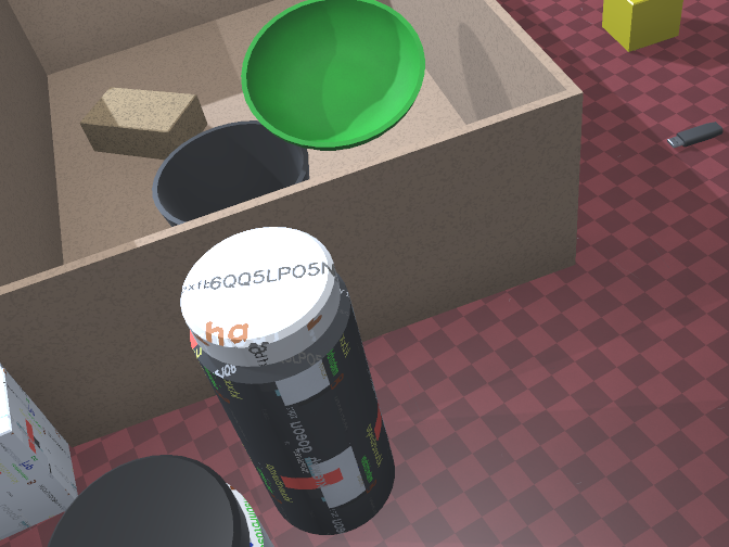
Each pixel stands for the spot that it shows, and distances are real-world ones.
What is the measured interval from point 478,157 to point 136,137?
29.8 cm

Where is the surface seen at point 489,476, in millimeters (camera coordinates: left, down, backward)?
(-60, 97, -390)

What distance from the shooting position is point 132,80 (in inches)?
26.49

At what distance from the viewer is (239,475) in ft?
1.349

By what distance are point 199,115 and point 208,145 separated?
0.424 ft

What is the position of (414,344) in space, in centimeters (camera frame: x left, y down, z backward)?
(-2.8, 3.9, -44.9)

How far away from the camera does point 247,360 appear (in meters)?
0.278

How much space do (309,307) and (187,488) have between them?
73mm

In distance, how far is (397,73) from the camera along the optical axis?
47.0 centimetres

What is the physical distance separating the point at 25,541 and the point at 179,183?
0.689 ft

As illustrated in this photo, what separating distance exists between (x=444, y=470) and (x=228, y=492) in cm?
15.6

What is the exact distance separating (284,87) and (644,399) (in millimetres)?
263

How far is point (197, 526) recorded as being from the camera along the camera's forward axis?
0.259 m

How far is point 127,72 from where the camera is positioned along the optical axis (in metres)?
0.684

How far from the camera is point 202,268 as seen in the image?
0.978ft

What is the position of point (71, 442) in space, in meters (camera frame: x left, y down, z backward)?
(0.160, 0.092, -0.436)

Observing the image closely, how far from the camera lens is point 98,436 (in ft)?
1.443

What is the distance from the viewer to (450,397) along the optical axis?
42.2cm
